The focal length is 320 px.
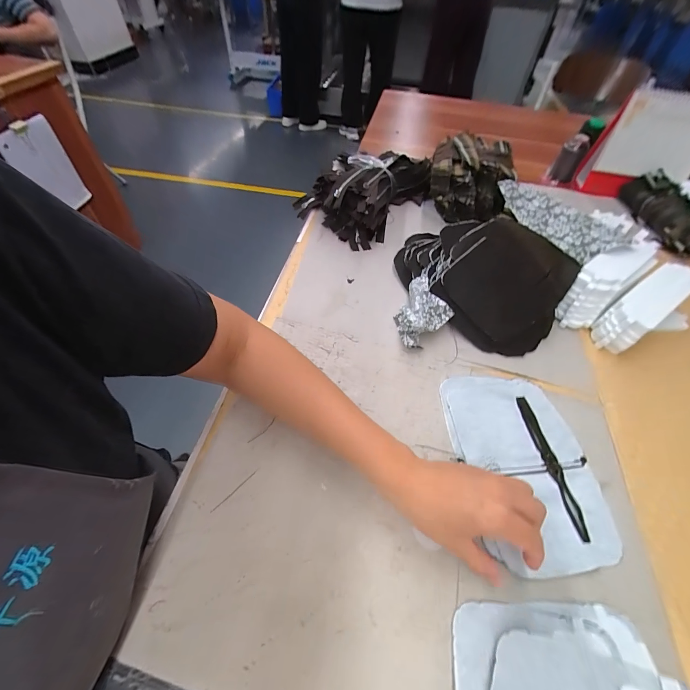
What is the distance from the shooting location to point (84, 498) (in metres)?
0.18

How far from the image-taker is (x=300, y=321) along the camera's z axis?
0.45 meters

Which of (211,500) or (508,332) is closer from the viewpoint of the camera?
(211,500)

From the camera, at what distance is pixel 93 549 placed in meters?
0.19

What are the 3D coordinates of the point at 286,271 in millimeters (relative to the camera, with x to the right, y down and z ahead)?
(-94, -117, 507)

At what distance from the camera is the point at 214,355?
300 mm

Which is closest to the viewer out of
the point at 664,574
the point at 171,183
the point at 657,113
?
the point at 664,574

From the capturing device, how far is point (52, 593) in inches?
6.53

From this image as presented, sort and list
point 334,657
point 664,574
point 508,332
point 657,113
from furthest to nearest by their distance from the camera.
point 657,113, point 508,332, point 664,574, point 334,657

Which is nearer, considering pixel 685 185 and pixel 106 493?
pixel 106 493

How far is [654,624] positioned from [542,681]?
13.8 centimetres

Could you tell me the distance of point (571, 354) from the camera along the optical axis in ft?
1.47

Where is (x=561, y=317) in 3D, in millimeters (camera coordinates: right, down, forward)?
(322, -41, 474)

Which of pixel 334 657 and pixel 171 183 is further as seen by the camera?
pixel 171 183

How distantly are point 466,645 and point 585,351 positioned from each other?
0.39m

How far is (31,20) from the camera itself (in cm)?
127.9

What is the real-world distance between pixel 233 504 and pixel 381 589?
15.4 cm

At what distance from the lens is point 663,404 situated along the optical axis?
413 mm

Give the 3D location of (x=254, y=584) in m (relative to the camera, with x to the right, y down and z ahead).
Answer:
(-0.078, 0.206, 0.274)

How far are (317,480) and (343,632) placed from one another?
11.9 centimetres

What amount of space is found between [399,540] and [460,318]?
29.0 cm

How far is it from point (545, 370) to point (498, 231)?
207mm

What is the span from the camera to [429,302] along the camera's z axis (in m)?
0.45
